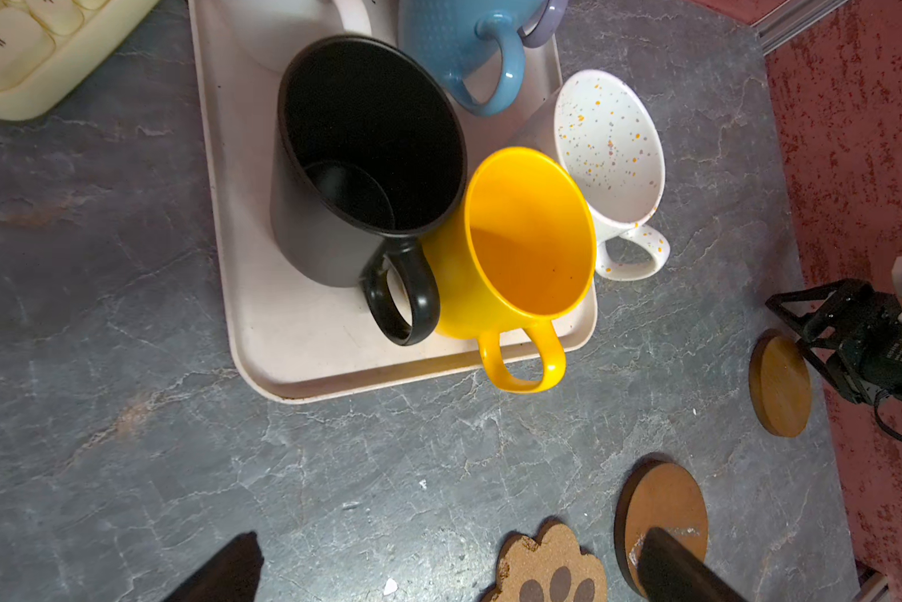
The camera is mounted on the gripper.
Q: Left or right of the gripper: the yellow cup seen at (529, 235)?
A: right
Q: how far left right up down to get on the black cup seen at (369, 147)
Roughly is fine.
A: 4 cm left, 8 cm up
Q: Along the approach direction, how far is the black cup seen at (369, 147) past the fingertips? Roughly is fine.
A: 19 cm
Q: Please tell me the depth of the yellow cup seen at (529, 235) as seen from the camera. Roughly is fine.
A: 24 cm
